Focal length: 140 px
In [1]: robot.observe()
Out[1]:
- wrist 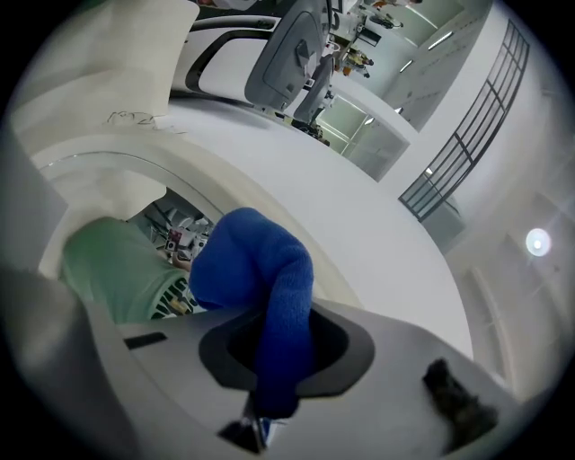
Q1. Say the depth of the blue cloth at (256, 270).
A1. 103mm

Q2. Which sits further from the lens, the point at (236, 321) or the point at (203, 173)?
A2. The point at (203, 173)

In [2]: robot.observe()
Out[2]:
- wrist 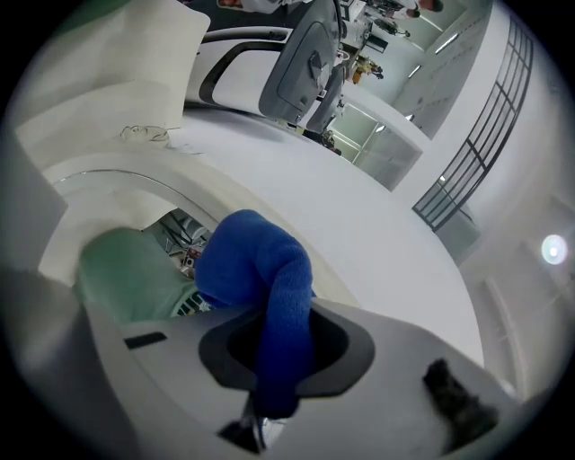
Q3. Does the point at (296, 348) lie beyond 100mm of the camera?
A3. No

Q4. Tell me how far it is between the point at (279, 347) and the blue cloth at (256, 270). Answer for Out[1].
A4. 57mm

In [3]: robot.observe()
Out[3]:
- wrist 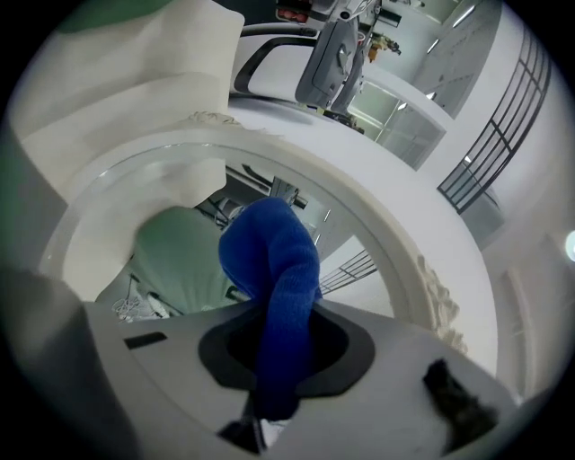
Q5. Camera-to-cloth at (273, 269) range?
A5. 98mm

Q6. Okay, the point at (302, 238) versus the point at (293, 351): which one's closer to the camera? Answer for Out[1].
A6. The point at (293, 351)

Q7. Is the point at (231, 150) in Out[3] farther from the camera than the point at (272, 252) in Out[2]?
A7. Yes

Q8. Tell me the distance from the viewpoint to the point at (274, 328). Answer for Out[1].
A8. 73mm

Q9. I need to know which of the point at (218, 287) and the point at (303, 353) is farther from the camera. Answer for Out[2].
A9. The point at (218, 287)

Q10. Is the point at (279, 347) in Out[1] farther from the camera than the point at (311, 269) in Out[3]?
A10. No

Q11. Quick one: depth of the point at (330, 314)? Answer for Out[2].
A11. 74mm

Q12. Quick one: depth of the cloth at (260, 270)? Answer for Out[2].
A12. 100mm

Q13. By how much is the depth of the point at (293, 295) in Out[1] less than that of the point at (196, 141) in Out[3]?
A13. 135mm

